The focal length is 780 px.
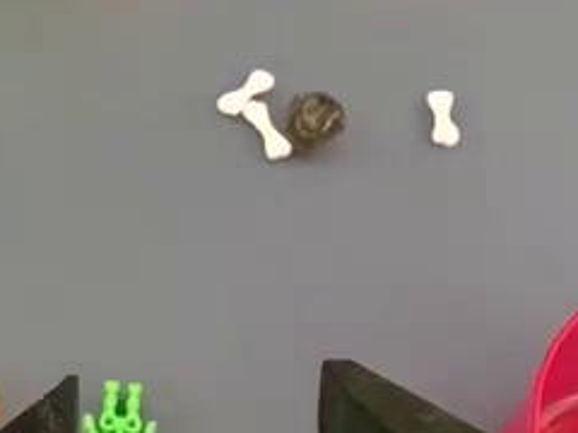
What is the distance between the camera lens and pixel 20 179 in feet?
0.814

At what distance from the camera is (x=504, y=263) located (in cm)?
27.9

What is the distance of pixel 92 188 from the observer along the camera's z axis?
25.4 centimetres

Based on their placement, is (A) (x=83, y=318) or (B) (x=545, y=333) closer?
(A) (x=83, y=318)

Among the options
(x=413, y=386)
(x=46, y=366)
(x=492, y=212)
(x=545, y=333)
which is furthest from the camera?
(x=492, y=212)

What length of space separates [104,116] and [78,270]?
66mm

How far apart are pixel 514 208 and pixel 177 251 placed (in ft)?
0.400

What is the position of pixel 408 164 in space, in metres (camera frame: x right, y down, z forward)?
(0.040, -0.018, 0.297)

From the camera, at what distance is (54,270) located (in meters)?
0.231

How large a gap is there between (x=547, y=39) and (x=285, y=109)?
0.129 metres

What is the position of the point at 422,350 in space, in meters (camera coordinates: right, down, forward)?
(0.039, 0.041, 0.250)

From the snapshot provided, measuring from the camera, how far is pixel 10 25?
11.47 inches

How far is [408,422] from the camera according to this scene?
0.087 meters

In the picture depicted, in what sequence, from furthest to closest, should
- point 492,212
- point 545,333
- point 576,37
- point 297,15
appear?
point 576,37 > point 297,15 > point 492,212 > point 545,333

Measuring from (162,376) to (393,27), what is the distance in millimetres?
190

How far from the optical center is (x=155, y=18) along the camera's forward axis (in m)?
0.312

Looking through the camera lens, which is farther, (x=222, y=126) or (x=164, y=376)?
(x=222, y=126)

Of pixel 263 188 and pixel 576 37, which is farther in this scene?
pixel 576 37

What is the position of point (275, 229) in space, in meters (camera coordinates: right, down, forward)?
(-0.006, 0.005, 0.263)

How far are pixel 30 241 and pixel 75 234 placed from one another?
0.015 metres

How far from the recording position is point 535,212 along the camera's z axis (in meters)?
0.297

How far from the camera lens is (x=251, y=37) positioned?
318mm
